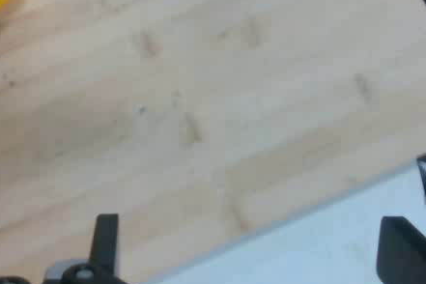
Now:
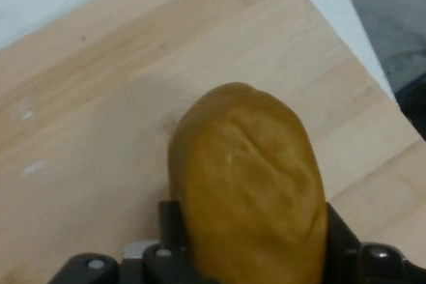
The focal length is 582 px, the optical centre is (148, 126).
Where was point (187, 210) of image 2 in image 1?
out of view
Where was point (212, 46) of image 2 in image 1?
out of view
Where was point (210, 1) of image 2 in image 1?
out of view
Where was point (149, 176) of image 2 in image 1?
out of view
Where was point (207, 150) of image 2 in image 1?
out of view
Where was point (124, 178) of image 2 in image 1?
out of view
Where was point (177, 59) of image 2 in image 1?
out of view
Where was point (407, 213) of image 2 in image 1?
out of view
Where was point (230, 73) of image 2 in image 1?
out of view
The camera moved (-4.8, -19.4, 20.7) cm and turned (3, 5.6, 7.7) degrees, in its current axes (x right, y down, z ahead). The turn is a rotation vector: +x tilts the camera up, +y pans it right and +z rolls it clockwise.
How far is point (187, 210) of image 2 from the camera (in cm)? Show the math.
Same point in image 1: out of view, so can't triangulate
Estimated depth ≈ 17.3 cm
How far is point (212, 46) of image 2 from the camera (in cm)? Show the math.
Same point in image 1: out of view, so can't triangulate
Estimated depth ≈ 28.7 cm
